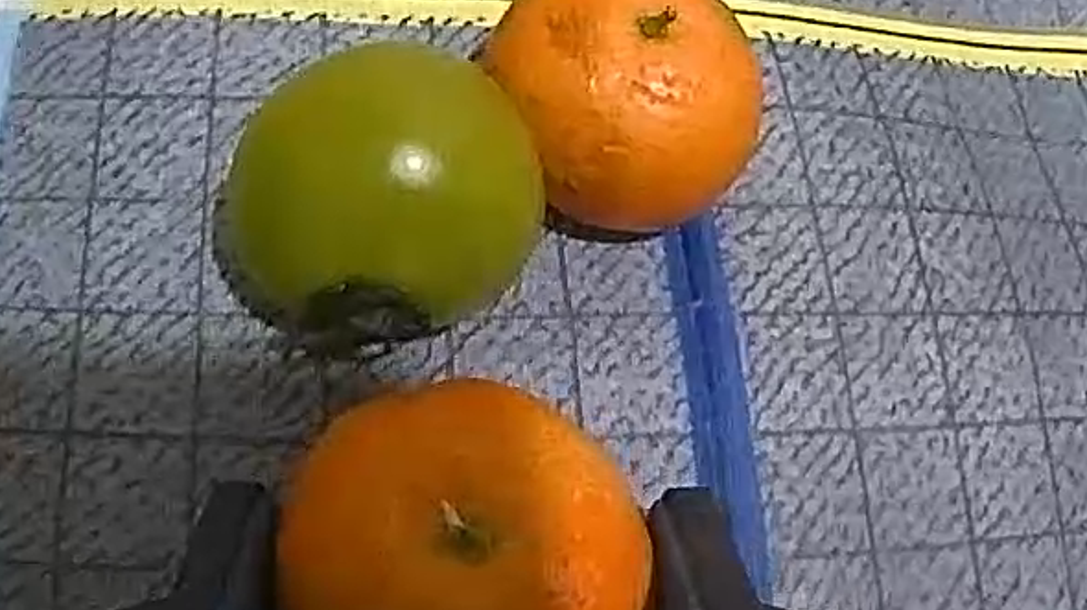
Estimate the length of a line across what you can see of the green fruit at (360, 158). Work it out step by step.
Real span ~ 3.4 cm
Endpoints: (325, 56), (422, 338)
Span in pixels = sqrt((422 - 325)**2 + (338 - 56)**2) = 298 px
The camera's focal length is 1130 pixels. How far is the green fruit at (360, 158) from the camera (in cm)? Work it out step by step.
Distance = focal length * real span / span in pixels = 1130 * 3.4 / 298 = 12.9 cm
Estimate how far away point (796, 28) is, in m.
0.181
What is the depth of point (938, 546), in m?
0.138
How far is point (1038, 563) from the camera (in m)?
0.138
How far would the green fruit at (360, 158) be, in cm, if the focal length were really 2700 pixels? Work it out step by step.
Distance = focal length * real span / span in pixels = 2700 * 3.4 / 298 = 30.8 cm
